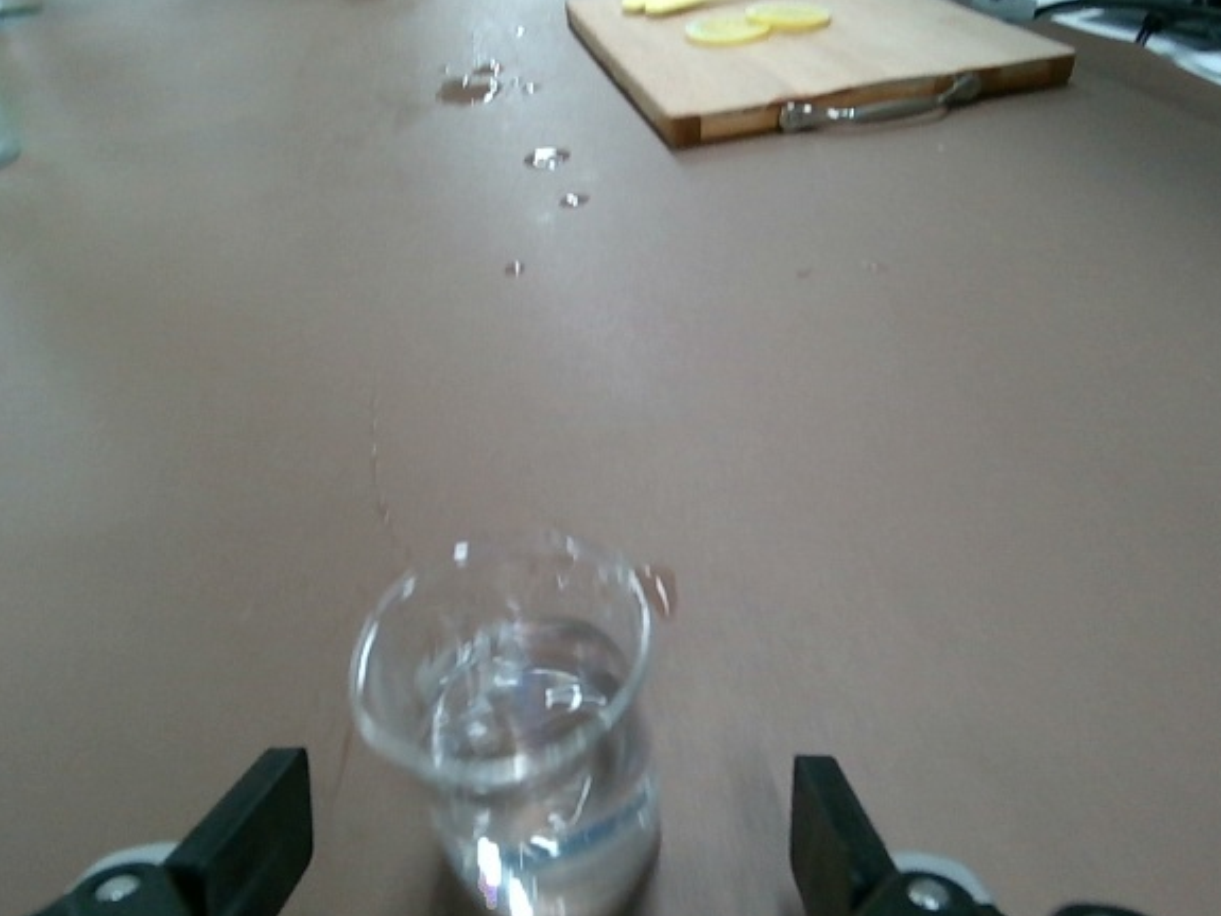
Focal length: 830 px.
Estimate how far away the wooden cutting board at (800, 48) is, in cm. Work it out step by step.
Physical size: about 24.9 cm
Edge pixels: (610, 74), (1001, 22)
Apparent size = sqrt((1001 - 610)^2 + (74 - 22)^2) = 394 px
Depth = focal length * physical size / apparent size = 830 * 24.9 / 394 = 52.5 cm
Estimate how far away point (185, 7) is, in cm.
92.0
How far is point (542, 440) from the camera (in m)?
0.263
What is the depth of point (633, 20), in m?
0.600
